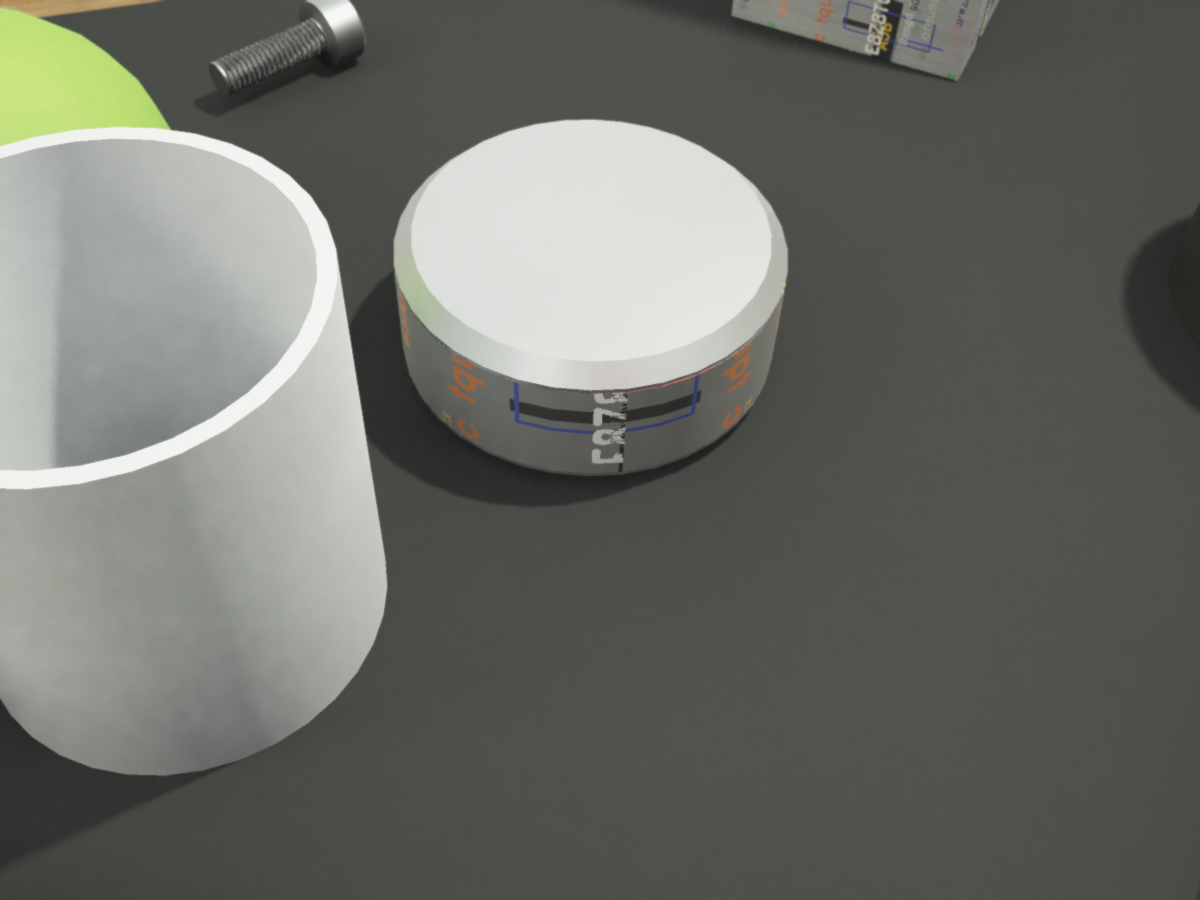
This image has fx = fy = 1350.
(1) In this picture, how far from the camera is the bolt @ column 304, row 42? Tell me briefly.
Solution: It's roughly 370 mm from the lens.
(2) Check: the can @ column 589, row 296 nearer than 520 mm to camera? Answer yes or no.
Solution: yes
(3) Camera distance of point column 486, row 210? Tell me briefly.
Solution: Its depth is about 292 mm.
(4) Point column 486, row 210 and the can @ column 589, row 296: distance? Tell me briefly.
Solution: approx 34 mm
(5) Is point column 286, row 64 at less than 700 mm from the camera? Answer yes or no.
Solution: yes
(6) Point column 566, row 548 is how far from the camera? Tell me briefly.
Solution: Maybe 278 mm.
